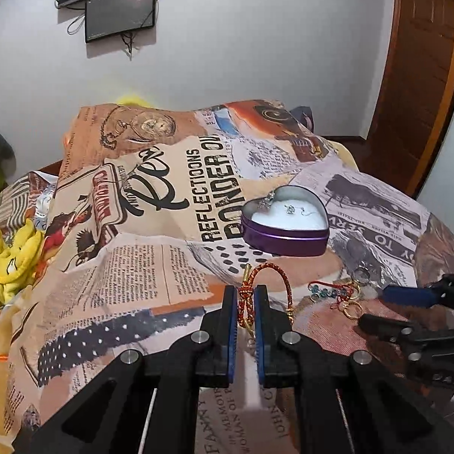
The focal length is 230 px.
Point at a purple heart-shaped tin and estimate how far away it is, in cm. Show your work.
Pixel: (286, 241)
Opposite edges: (241, 221), (328, 221)
Size in the image = 328 - 241 = 87 px
Actual size ~ 9.5 cm
Depth = focal length * actual size / size in the image = 230 * 9.5 / 87 = 25.1 cm
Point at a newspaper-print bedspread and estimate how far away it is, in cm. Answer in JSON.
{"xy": [157, 233], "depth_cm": 23.9}
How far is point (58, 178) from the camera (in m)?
0.40
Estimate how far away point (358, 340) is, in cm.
16.7
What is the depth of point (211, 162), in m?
0.37
